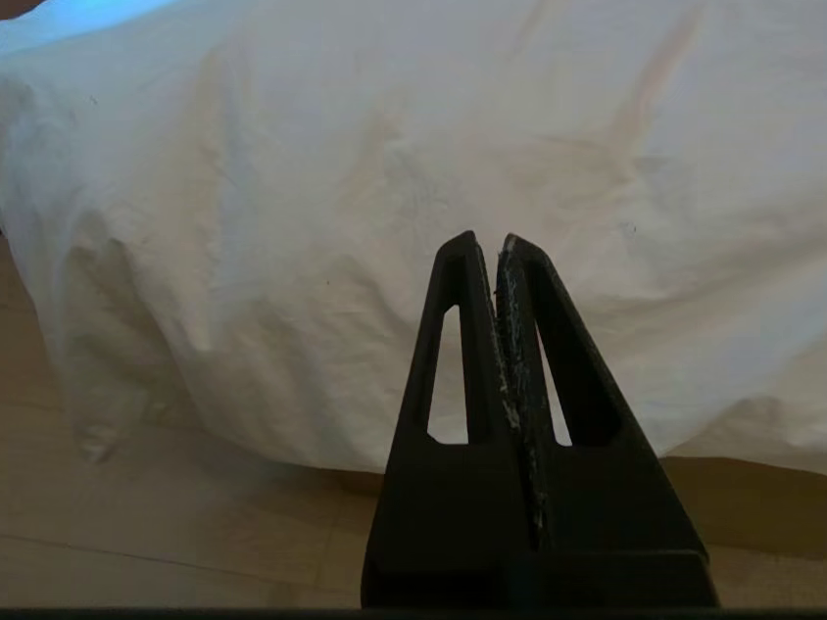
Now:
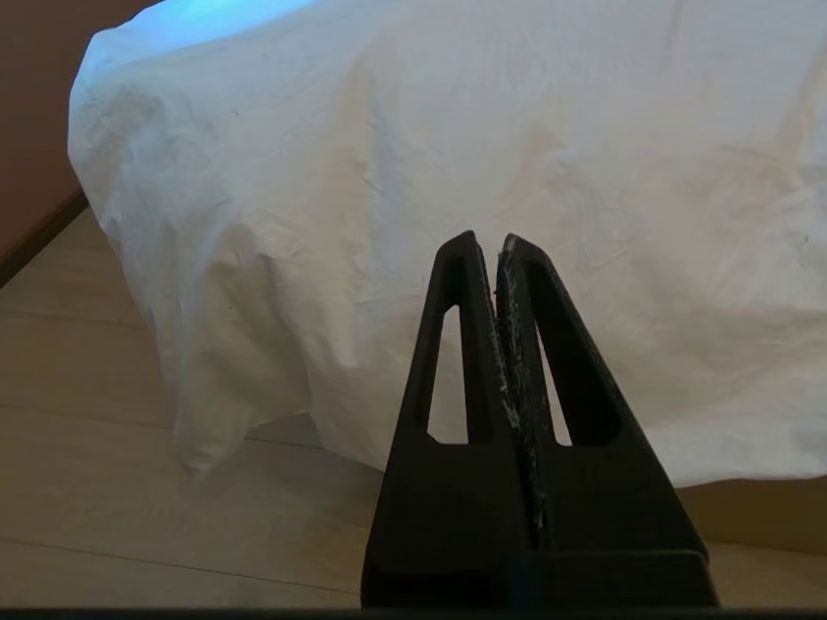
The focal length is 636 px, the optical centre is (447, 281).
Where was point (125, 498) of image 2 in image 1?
[51, 482]
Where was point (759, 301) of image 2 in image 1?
[587, 289]
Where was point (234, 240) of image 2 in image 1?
[89, 225]
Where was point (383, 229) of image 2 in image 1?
[232, 216]
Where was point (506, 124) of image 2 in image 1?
[349, 115]
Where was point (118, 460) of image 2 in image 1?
[48, 446]
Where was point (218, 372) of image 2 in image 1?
[96, 356]
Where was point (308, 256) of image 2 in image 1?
[159, 241]
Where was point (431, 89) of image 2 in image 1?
[281, 80]
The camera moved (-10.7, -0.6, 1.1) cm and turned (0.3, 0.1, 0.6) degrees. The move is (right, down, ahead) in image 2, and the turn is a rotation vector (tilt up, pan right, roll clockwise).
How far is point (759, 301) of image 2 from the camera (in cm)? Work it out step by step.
Same point in image 1: (587, 289)
Lens distortion: small
Corrected for the turn = (587, 289) rotated by (-0.3, -0.1, -0.6) degrees = (586, 291)
Disparity in x = 586 - 759 = -173 px
Pixels from centre = 586 - 447 = 139 px
Depth = (focal length · move right - pixels from centre · move ahead) / disparity = (636 · (-10.7) - 139 · 1.1) / (-173) = (-6805.2 - 152.9) / (-173) = -6958.1 / (-173) = 40.2 cm
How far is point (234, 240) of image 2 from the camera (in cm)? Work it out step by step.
Same point in image 1: (89, 225)
Lens distortion: small
Corrected for the turn = (89, 225) rotated by (-0.3, -0.1, -0.6) degrees = (87, 232)
Disparity in x = 87 - 234 = -147 px
Pixels from centre = 87 - 447 = -360 px
Depth = (focal length · move right - pixels from centre · move ahead) / disparity = (636 · (-10.7) - (-360) · 1.1) / (-147) = (-6805.2 - (-396)) / (-147) = -6409.2 / (-147) = 43.6 cm
